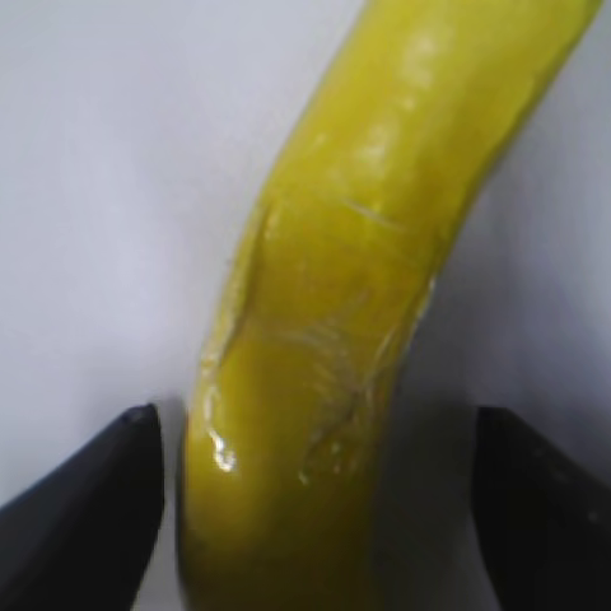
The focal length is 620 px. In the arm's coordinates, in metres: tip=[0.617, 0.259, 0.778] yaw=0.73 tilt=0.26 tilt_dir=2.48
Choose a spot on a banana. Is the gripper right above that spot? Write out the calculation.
Banana: pixel (341, 331)
Spot straight below the gripper: (317, 456)
Gap right in the image ≈ 0.004 m
Gap up in the image ≈ 0.029 m
Image right, in the arm's axes = (cos(yaw), sin(yaw)) = (cos(0.73), sin(0.73)) = (0.745, 0.667)
Image up, in the arm's axes = (-sin(yaw), cos(yaw)) = (-0.667, 0.745)
Move = gap right × image right + gap up × image up = 0.004 × (0.745, 0.667) + 0.029 × (-0.667, 0.745) = (-0.016, 0.024) m
New position = tip + move = (0.617, 0.259) + (-0.016, 0.024) = (0.601, 0.283) m
Distance to move = √((-0.016)² + 0.024²) = 0.029 m
Lined up (within 0.02 m)? 0.029 ≥ 0.02, so no
